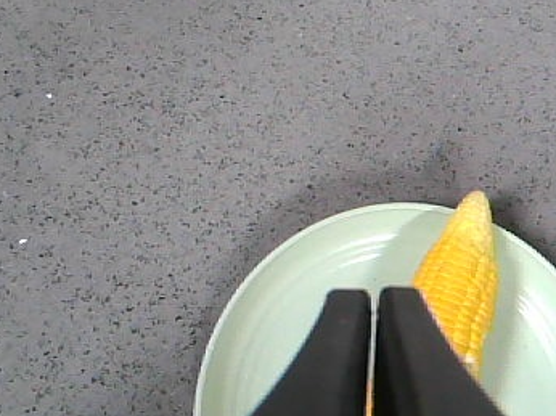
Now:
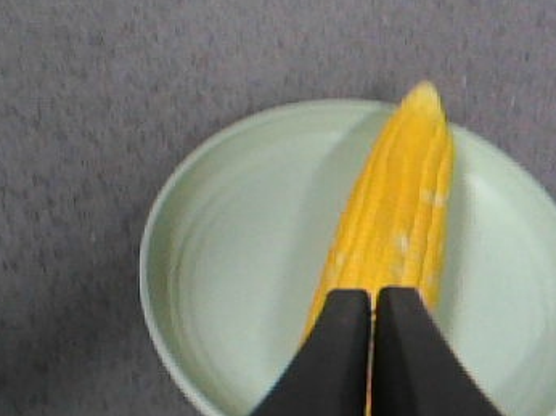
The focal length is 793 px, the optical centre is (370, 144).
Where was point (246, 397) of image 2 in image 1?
out of view
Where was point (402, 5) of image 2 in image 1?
[481, 28]
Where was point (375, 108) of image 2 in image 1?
[430, 209]
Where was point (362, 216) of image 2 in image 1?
hidden
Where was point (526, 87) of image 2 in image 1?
out of view
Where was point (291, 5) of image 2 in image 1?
[361, 40]
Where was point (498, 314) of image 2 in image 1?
out of view
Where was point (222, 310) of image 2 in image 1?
out of view
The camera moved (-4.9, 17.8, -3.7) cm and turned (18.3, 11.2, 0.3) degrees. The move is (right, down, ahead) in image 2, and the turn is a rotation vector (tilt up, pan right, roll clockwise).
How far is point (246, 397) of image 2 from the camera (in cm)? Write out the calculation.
Match in image 1: out of view, so can't triangulate
Depth ≈ 31.0 cm
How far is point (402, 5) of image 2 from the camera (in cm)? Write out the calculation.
Match in image 1: (481, 28)
Lens distortion: small
Without the rotation = (481, 28) rotated by (-18.3, -11.2, -0.3) degrees = (324, 284)
Disparity in y = 284 − 5 = 279 px
Pixels from centre = 284 − 144 = 140 px
Depth = (focal length × move down − pixels from centre × move ahead) ÷ disparity = (793 × 17.8 − 140 × (-3.7)) ÷ 279 = (14115.4 − (-518)) ÷ 279 = 14633.4 ÷ 279 = 52.4 cm
